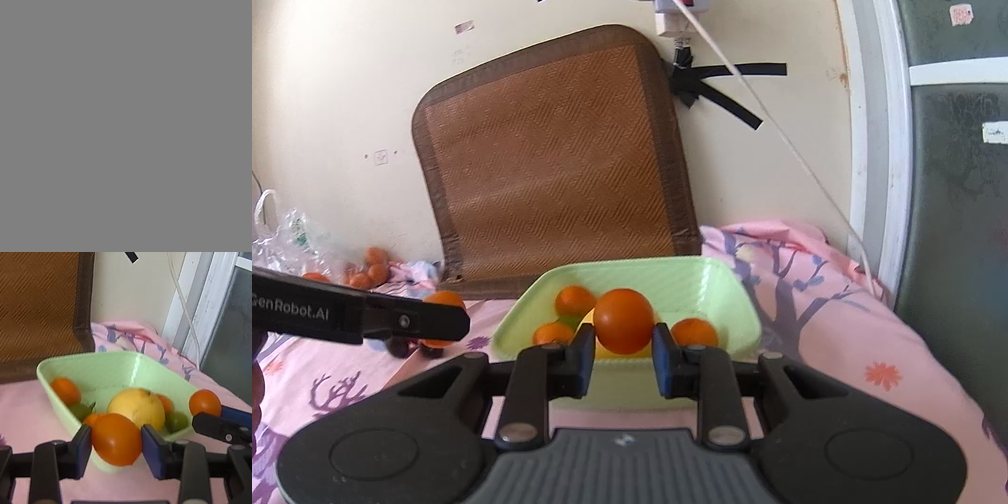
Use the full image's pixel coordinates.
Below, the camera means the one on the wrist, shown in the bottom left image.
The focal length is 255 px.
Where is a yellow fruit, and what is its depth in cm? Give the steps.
Position in the image: (136, 408)
Edges: (115, 395), (165, 419)
Size in the image = √((165 − 115)² + (419 − 395)²) = 55 px
Real size ≈ 5.9 cm
Depth = focal length × real size ÷ size in the image = 255 × 5.9 ÷ 55 = 27.4 cm
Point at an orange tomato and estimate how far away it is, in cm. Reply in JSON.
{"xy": [116, 439], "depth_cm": 14.1}
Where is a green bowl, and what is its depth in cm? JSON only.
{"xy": [100, 369], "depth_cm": 35.5}
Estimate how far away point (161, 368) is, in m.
0.36
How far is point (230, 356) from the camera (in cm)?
53.9
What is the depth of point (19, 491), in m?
0.19
